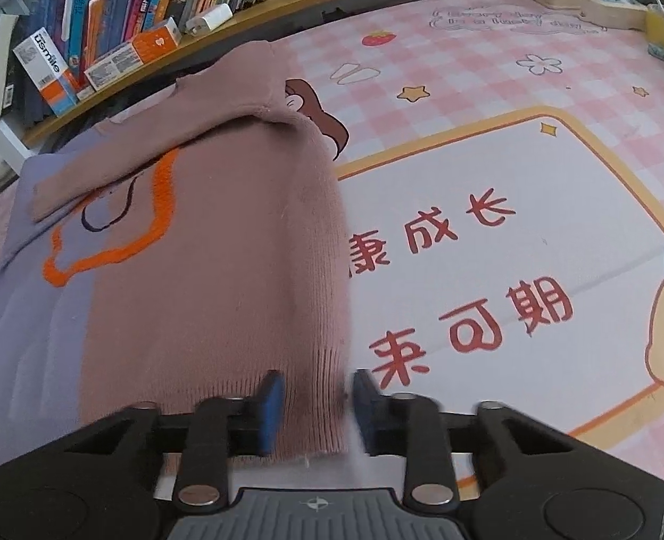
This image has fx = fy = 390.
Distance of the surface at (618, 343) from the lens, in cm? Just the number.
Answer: 14.3
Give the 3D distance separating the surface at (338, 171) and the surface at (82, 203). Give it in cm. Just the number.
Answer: 25.9
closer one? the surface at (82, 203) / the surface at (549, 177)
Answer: surface at (549, 177)
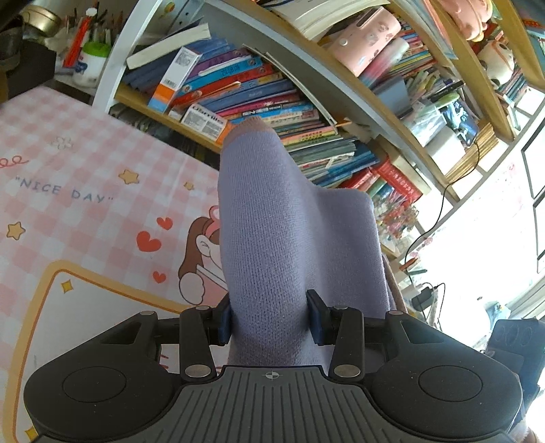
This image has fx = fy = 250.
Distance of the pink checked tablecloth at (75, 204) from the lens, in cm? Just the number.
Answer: 24.9
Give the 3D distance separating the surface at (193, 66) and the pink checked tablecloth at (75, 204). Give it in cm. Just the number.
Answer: 35.3
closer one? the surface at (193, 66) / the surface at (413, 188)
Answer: surface at (193, 66)
